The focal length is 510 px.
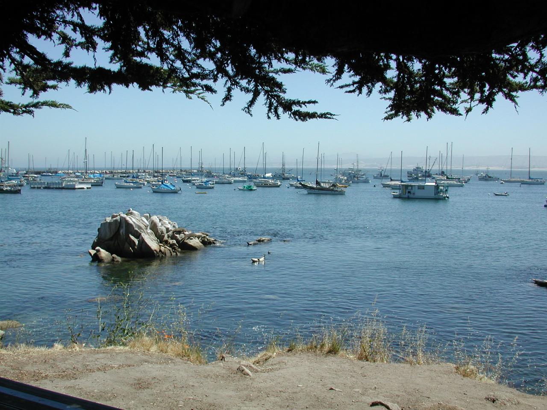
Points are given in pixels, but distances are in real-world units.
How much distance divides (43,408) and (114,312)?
14649mm

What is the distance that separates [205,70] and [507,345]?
488 inches

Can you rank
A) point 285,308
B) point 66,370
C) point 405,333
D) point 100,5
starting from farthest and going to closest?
1. point 285,308
2. point 405,333
3. point 66,370
4. point 100,5

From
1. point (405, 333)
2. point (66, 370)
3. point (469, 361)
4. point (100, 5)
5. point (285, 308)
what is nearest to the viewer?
point (100, 5)

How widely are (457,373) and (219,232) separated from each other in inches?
1351

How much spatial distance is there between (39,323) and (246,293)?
26.4 ft

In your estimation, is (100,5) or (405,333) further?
(405,333)

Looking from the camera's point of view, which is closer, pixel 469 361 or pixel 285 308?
pixel 469 361

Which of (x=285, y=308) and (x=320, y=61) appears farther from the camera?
(x=285, y=308)

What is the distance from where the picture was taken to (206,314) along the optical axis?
17312 millimetres

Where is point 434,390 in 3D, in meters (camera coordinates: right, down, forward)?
(2.49, 2.88, 7.86)

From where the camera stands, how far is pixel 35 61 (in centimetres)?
669

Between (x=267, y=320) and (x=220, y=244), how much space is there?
64.2ft

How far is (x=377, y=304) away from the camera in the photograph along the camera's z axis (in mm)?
19234

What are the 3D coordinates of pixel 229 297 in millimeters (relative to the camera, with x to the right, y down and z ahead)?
(-1758, 3714, 20359)

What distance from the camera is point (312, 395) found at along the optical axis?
699 cm

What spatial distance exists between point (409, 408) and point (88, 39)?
6.54 meters

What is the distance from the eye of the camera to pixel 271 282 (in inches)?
918

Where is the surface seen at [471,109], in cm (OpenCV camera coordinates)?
(250, -120, 641)

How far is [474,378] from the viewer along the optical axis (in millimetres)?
9133

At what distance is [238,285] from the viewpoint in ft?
74.7

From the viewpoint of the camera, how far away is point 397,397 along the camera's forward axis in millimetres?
7184

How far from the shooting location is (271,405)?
21.0ft
